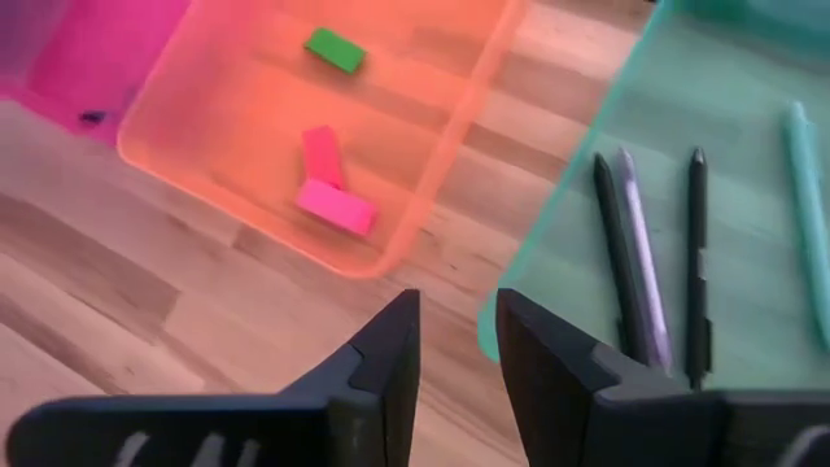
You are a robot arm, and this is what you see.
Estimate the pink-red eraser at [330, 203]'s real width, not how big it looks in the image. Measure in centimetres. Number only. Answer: 2.1
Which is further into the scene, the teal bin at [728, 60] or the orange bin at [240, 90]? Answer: orange bin
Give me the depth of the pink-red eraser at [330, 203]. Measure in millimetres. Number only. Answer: 282
